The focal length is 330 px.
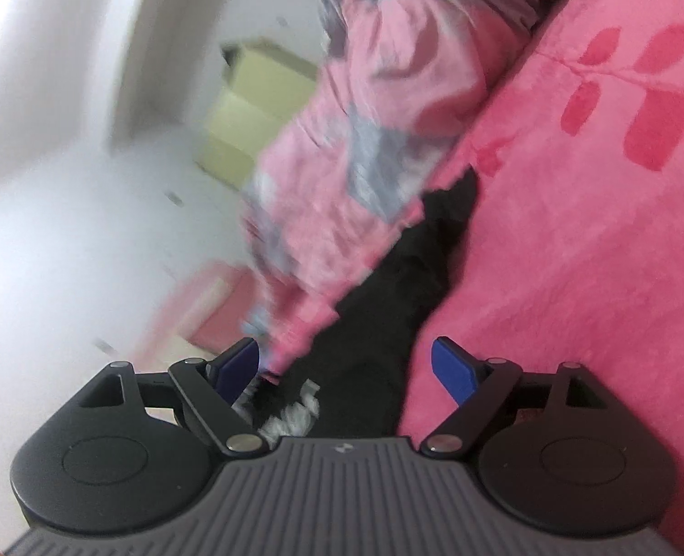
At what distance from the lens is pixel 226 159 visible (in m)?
2.323

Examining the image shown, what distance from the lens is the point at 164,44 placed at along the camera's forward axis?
83.48 inches

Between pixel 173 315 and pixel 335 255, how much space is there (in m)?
1.321

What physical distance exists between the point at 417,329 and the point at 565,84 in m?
0.219

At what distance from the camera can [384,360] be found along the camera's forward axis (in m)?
0.218

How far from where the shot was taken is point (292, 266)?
1.019 meters

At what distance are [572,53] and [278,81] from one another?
2131 millimetres

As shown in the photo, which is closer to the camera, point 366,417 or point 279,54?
point 366,417

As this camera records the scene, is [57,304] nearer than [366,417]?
No

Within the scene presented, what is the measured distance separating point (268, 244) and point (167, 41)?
254.2 cm

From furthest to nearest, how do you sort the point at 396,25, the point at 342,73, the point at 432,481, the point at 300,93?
the point at 300,93, the point at 342,73, the point at 396,25, the point at 432,481

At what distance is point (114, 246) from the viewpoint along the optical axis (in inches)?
66.74

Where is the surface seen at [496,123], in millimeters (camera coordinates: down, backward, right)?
(-155, -292, 156)

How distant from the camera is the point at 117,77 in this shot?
64.17 inches

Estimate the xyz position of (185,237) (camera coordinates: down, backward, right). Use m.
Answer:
(-0.253, -2.011, -1.003)

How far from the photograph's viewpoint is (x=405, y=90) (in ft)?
1.198

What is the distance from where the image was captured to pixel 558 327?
105mm
